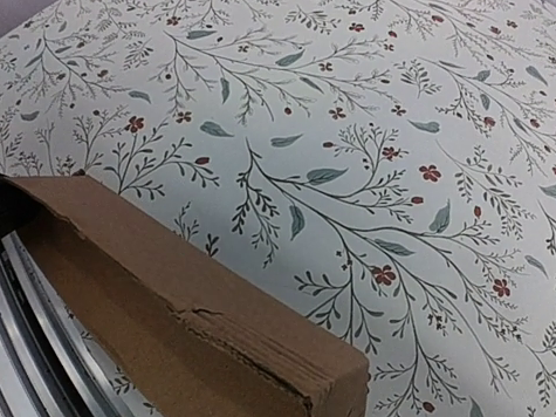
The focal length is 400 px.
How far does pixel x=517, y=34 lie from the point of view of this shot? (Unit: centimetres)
39.7 cm
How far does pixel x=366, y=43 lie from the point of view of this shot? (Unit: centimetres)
38.1 cm
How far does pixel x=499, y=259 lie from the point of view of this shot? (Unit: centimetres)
25.9 cm
